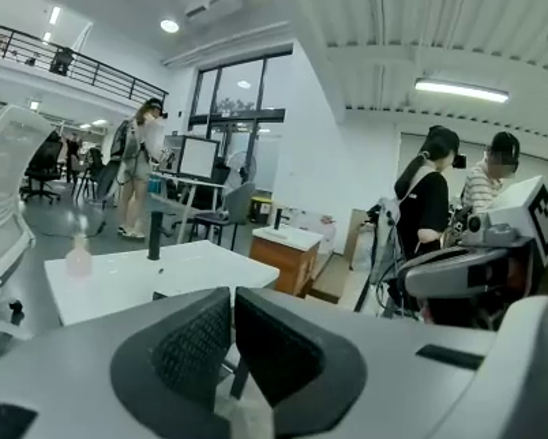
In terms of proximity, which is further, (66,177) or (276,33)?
(276,33)

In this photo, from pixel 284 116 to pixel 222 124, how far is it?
179.6 cm

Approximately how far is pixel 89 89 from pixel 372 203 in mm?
7422

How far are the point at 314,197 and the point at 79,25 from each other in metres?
7.436

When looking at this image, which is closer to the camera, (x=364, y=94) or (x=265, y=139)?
(x=364, y=94)

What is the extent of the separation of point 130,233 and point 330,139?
12.957 ft

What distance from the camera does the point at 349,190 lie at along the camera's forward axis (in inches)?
160.64

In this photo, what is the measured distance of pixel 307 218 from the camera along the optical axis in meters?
3.919

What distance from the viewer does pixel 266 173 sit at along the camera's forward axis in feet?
15.886

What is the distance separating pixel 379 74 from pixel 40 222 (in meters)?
4.690

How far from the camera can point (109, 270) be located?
503mm

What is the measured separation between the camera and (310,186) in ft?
14.112

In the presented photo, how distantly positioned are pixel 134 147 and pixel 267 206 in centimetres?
321.6

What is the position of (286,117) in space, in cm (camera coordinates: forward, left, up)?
(435.9, -35.6, 227.7)

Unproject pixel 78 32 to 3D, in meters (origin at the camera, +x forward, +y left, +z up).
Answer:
(2.440, 4.860, 4.777)

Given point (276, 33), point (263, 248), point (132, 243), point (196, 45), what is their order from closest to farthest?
point (263, 248) < point (132, 243) < point (276, 33) < point (196, 45)

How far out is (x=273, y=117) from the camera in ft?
15.322

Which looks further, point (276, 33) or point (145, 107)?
point (276, 33)

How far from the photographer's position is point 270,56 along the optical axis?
179.21 inches

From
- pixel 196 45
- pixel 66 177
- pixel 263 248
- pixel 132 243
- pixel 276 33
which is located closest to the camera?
pixel 263 248

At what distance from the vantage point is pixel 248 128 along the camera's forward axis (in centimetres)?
496.1

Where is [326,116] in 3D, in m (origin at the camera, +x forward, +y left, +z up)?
(4.055, -1.175, 2.125)

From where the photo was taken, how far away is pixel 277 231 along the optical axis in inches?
66.10
